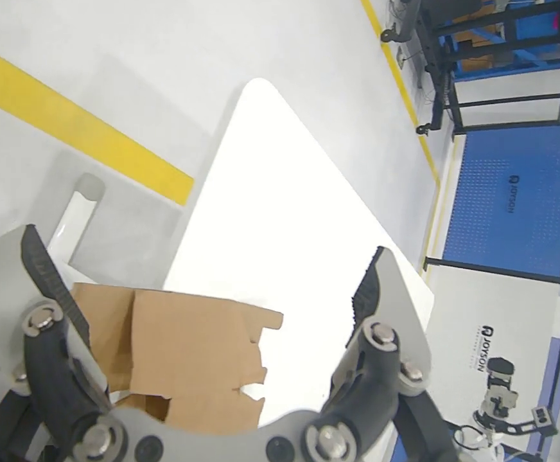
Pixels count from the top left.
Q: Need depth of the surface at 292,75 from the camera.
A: 52.3 in
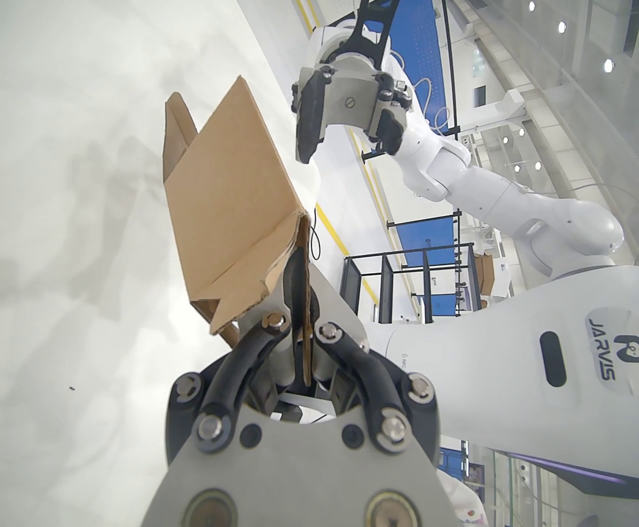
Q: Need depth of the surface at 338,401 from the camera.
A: 3.5 in
